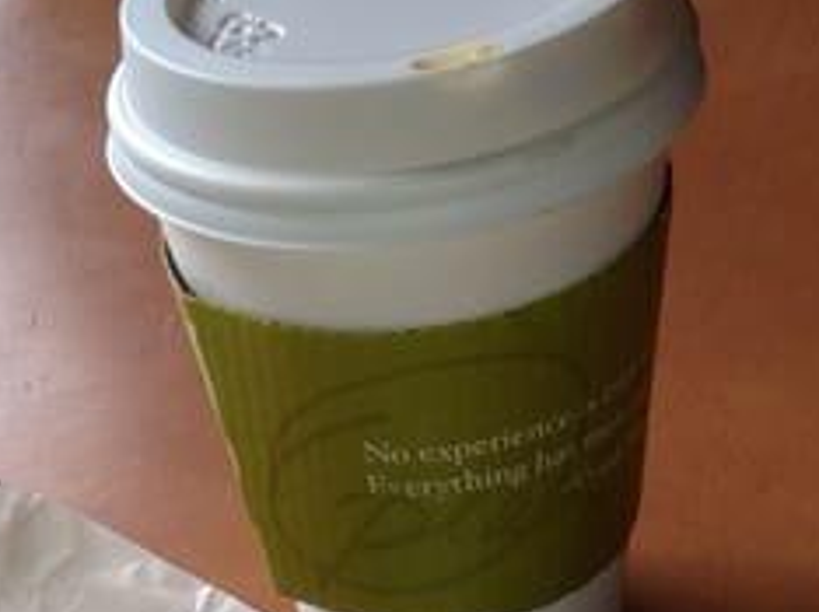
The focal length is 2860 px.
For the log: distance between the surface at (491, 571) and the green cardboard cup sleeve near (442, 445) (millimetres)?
29

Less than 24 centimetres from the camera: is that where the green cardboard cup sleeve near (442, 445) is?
No

